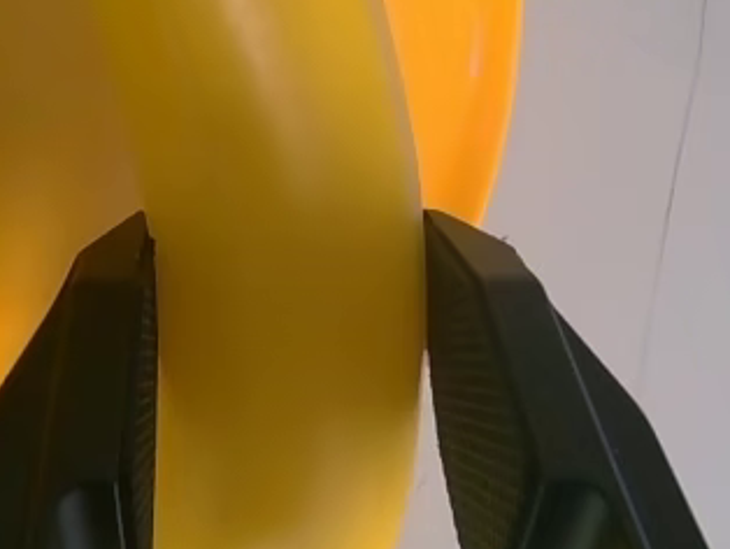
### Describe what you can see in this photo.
Two dark gripper fingers sit on either side of a smooth, curved yellow object that fills the middle of the view. Something orange is partly visible behind it. On the right is a pale grey surface with a thin dark line running down it.

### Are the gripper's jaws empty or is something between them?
A smooth yellow object is between the jaws.

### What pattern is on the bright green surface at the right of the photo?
It's pale grey, not green, with a thin dark line.

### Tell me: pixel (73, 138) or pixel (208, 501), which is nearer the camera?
pixel (208, 501)

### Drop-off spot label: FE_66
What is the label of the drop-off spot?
FE_66

